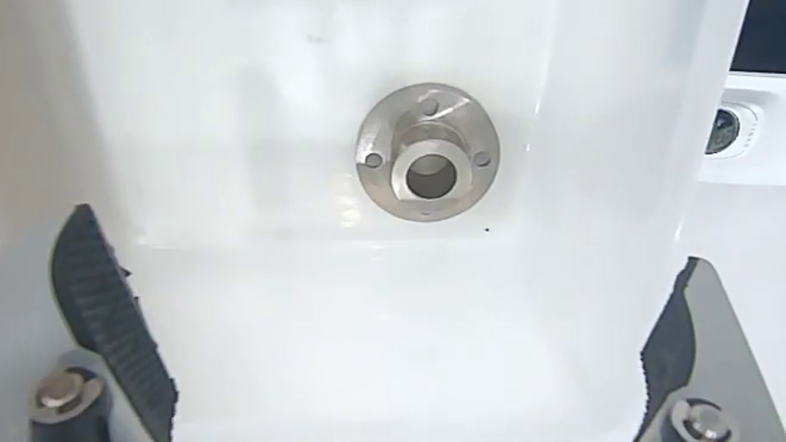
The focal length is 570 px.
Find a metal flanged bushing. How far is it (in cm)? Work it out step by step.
Position in the image: (427, 146)
Endpoints: (356, 152), (498, 152)
Size in the image = 498 - 356 = 142 px
Actual size ≈ 5.4 cm
Depth = focal length · actual size / size in the image = 570 · 5.4 / 142 = 21.7 cm
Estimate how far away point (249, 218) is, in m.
0.239
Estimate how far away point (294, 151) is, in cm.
22.4
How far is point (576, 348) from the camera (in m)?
0.185
